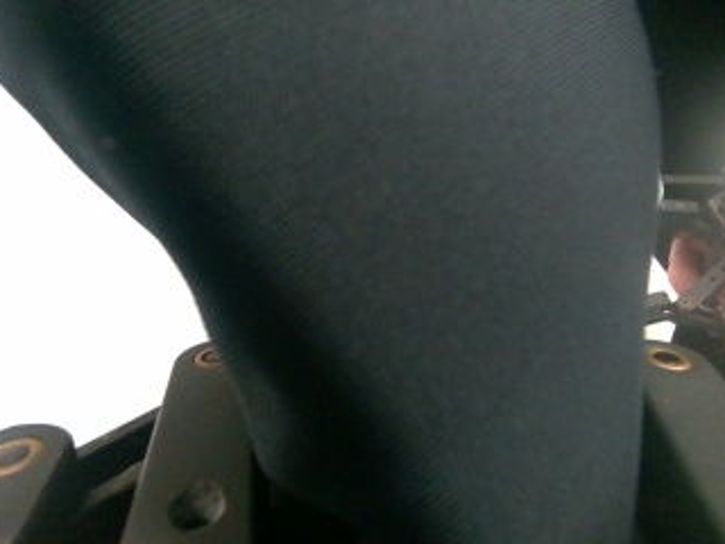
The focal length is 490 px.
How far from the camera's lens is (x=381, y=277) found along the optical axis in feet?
0.152

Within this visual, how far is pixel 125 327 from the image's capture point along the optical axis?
209 millimetres

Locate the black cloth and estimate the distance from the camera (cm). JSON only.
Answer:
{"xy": [388, 227], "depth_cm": 4.5}

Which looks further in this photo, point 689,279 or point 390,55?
point 689,279

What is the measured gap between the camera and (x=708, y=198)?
31.4 centimetres

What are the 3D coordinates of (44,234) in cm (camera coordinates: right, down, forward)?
(-13.5, -1.6, 20.6)

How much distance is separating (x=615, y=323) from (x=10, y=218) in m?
0.229

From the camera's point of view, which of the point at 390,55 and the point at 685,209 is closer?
the point at 390,55

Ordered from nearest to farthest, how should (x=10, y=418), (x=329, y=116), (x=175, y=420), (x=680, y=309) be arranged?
(x=329, y=116) < (x=175, y=420) < (x=10, y=418) < (x=680, y=309)

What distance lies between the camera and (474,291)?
0.159 ft

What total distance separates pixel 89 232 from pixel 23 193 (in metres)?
0.030

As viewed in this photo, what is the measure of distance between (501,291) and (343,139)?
0.022 meters

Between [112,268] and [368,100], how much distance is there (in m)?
0.206

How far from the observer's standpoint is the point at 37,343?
0.189 meters

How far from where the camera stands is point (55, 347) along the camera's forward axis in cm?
19.1

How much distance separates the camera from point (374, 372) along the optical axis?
0.048 meters

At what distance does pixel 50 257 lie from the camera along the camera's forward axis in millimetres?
204

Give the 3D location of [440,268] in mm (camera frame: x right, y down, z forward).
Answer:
(7, 0, 47)
